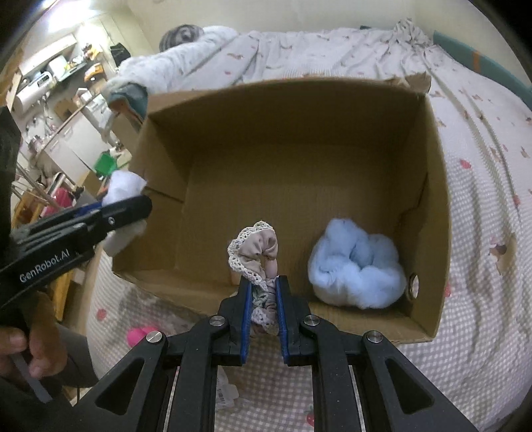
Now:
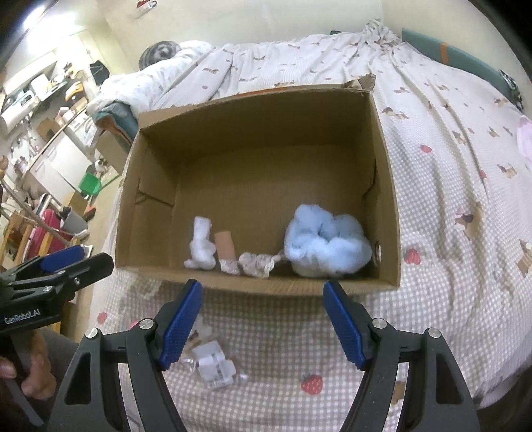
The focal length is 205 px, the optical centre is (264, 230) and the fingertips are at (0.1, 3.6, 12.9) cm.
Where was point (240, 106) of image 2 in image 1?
[266, 95]
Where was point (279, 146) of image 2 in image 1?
[308, 144]
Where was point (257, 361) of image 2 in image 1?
[262, 388]
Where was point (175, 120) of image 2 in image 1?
[190, 104]
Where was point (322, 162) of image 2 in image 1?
[357, 169]
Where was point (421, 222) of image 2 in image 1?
[456, 248]
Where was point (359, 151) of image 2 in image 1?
[402, 161]
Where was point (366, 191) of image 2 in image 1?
[406, 210]
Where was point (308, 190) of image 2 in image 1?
[337, 200]
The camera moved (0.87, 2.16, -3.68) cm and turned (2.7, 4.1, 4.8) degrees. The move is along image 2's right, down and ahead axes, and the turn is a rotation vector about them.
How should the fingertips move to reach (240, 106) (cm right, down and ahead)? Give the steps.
Match in image 1: (266, 95)
Lens distortion: too large to triangulate
Estimated depth ≈ 19.1 cm
Right of the camera ≈ -2.5 cm
Down from the camera ≈ -13.3 cm
From the fingertips = (right, down, depth) - fingertips = (-2.5, -13.3, 19.1) - (0.1, 3.6, 12.9) = (-2.6, -16.9, 6.2) cm
Between the fingers? no
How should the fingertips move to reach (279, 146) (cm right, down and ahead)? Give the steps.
Match in image 1: (308, 144)
Lens distortion: small
Without the rotation = (308, 144) rotated by (-2.7, -4.1, -4.8) degrees = (286, 153)
Disparity in x = 286 - 279 = 7 px, too small to triangulate
Estimated depth ≈ 27.1 cm
Right of the camera ≈ 2.1 cm
Down from the camera ≈ -11.8 cm
From the fingertips = (right, down, depth) - fingertips = (2.1, -11.8, 27.1) - (0.1, 3.6, 12.9) = (2.0, -15.4, 14.2) cm
Between the fingers? no
